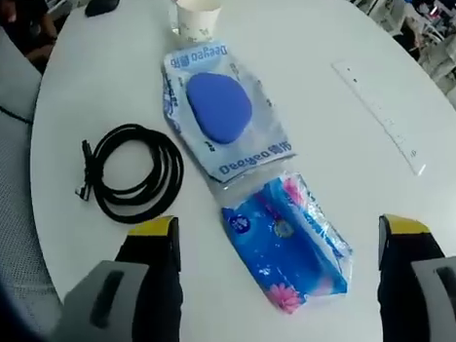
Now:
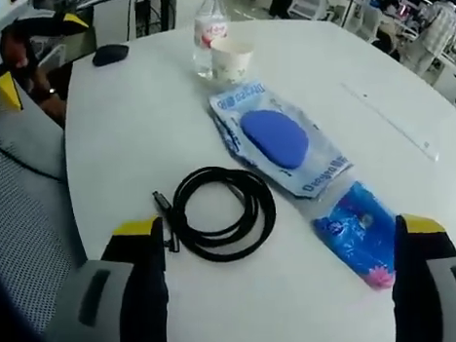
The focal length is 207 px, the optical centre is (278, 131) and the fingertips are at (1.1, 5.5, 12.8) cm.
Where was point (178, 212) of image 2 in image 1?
[98, 164]
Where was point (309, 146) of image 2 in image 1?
[250, 122]
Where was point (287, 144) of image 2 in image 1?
[226, 115]
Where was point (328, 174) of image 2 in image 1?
[256, 159]
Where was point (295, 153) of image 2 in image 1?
[231, 127]
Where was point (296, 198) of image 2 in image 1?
[209, 177]
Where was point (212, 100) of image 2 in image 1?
[167, 57]
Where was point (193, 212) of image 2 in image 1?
[109, 167]
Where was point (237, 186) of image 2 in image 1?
[153, 149]
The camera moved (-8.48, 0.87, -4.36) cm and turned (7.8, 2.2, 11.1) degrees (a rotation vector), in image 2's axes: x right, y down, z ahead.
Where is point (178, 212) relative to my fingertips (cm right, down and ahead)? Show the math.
Match in image 1: (98, 164)
Lens distortion: too large to triangulate
Depth ≈ 17.9 cm
Right of the camera ≈ -10.1 cm
Down from the camera ≈ 8.2 cm
Offset = (right, down, depth) - fingertips = (-10.1, 8.2, 17.9) - (1.1, 5.5, 12.8) = (-11.2, 2.7, 5.1) cm
Between the fingers? no
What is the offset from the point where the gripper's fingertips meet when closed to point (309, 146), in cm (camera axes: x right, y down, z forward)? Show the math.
Match in image 1: (250, 122)
Lens distortion: small
Without the rotation = (250, 122) rotated by (-7.8, -2.2, -11.1) degrees = (243, 157)
Shift in x = 243 - 309 = -66 px
Pixels from centre = 243 - 278 = -35 px
Depth = (focal length * move right - pixels from centre * move ahead) / shift = (207 * (-8.48) - (-35) * (-4.36)) / (-66) = (-1755.36 - 152.6) / (-66) = -1907.96 / (-66) = 28.9 cm
Right of the camera = (x - centre x) * depth / focal length = (309 - 278) * 28.9 / 207 = 4.3 cm
Down from the camera = (y - centre y) * depth / focal length = (146 - 131) * 28.9 / 207 = 2.1 cm
Offset = (right, down, depth) - fingertips = (4.3, 2.1, 28.9) - (1.1, 5.5, 12.8) = (3.2, -3.4, 16.1) cm
Between the fingers? no
